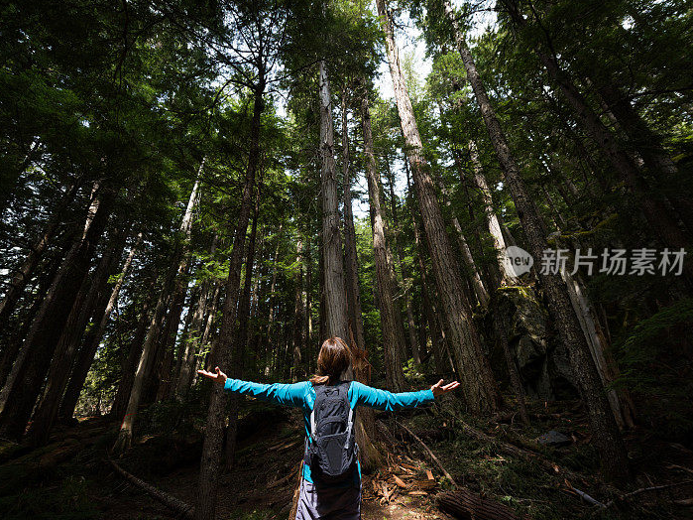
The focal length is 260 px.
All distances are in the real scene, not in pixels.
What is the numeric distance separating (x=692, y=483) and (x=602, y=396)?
1.30 meters

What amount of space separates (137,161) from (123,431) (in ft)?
29.3

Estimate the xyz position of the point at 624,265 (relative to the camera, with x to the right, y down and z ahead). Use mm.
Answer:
(6238, 121, 6543)

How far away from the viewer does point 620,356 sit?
7.14 metres

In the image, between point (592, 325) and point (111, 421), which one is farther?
point (111, 421)

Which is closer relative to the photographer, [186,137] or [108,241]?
[186,137]

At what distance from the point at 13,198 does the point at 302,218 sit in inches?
338

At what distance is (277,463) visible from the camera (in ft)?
23.0

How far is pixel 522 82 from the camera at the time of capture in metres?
8.56

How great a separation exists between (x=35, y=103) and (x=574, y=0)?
1320 cm

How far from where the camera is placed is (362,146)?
11.6 m

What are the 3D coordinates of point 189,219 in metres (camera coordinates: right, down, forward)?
(-6.98, -1.78, 11.09)

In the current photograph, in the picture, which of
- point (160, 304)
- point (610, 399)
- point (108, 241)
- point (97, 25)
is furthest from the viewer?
point (108, 241)

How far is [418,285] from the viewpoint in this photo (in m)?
19.3

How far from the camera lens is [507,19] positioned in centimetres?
877

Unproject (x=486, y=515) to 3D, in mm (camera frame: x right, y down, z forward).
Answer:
(1753, 3268, 3529)

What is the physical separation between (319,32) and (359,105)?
19.1 feet

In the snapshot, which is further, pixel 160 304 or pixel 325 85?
pixel 160 304

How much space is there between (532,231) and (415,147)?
4618 mm

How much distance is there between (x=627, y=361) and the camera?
14.7 feet

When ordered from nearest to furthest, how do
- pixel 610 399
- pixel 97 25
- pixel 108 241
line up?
pixel 97 25
pixel 610 399
pixel 108 241

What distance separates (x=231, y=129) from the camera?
725cm

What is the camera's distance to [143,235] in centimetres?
1208
